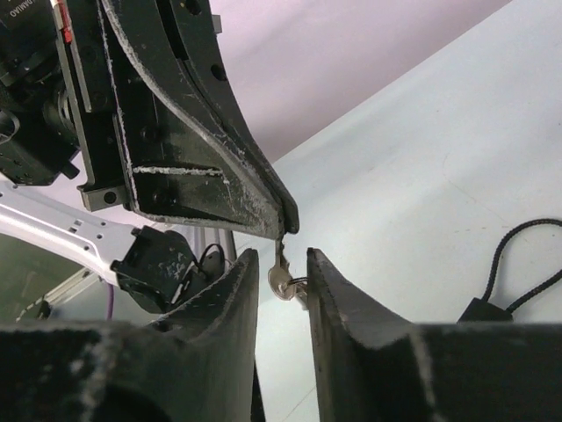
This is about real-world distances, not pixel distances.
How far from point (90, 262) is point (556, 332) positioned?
45.8 cm

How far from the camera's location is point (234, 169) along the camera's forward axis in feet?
0.471

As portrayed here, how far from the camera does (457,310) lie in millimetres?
347

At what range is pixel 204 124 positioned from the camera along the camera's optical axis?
14.6 centimetres

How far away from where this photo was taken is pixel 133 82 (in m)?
0.163

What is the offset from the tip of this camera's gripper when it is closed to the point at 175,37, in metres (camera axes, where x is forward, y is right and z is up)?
(0.012, -0.046, 0.092)

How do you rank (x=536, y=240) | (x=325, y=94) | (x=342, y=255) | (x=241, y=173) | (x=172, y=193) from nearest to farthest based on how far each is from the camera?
(x=241, y=173) < (x=172, y=193) < (x=536, y=240) < (x=342, y=255) < (x=325, y=94)

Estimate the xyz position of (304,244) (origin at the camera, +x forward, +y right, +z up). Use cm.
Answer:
(51.6, 3.2, -4.6)

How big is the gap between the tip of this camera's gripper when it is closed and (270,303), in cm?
34.6

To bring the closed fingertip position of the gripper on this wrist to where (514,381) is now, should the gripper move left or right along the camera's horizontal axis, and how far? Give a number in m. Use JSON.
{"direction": "right", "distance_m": 0.019}

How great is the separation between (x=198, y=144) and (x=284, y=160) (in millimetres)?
532

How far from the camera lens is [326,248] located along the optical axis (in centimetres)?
48.8

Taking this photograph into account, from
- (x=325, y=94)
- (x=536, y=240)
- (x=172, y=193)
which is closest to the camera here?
(x=172, y=193)

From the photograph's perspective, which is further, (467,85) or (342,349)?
(467,85)

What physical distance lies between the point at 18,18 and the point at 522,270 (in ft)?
1.344

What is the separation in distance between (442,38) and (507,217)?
0.457 m

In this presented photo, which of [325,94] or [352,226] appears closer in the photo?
[352,226]

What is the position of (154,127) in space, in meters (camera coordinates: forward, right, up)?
(0.172, -0.058, 0.038)

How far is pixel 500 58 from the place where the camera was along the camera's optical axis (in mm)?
537

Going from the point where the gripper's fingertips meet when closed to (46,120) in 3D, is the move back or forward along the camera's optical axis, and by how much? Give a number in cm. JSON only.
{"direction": "forward", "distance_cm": 9.9}

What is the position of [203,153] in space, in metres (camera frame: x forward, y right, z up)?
(0.155, -0.032, 0.024)

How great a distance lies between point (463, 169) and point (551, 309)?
0.635ft

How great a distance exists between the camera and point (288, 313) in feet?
1.488

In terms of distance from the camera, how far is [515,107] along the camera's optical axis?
0.464m

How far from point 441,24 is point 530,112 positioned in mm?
318

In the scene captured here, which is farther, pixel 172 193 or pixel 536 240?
pixel 536 240

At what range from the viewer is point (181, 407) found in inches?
2.09
